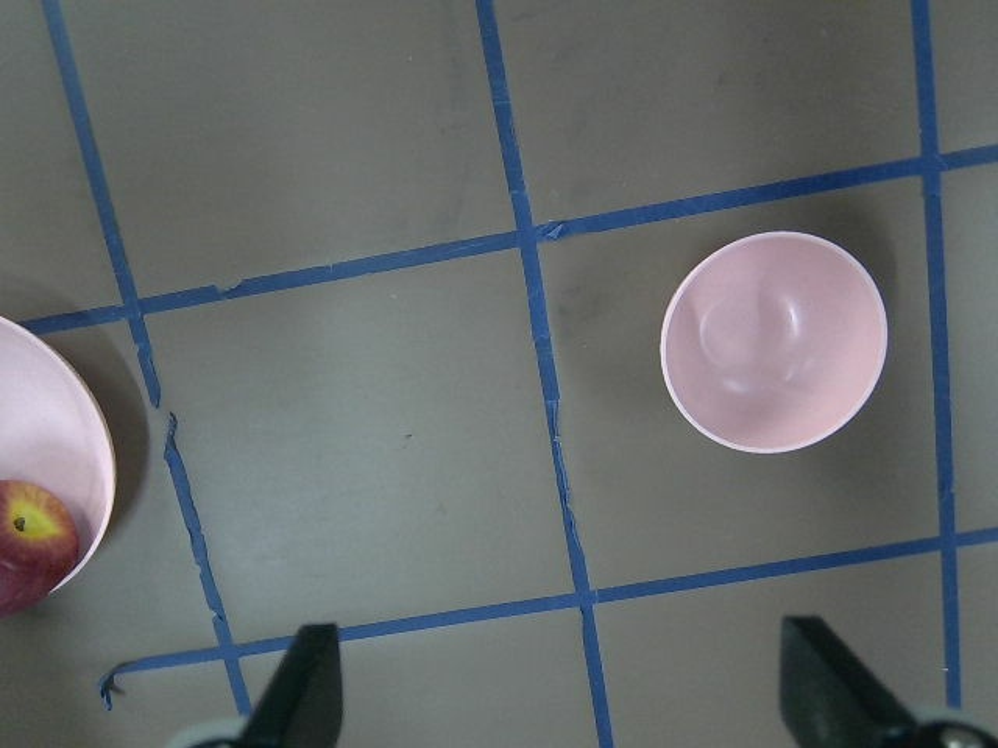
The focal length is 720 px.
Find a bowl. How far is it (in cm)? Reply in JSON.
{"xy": [774, 331], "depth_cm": 42.9}
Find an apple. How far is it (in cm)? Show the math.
Location: (39, 541)
Opposite edges: (39, 486), (39, 599)
Size in pixels = 599 − 486 = 113 px
Real size ≈ 6.7 cm
Distance = focal length × real size ÷ size in pixels = 720 × 6.7 ÷ 113 = 42.7 cm
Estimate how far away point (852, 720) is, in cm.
11.6
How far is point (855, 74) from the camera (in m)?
0.404
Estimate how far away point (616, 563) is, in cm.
47.2
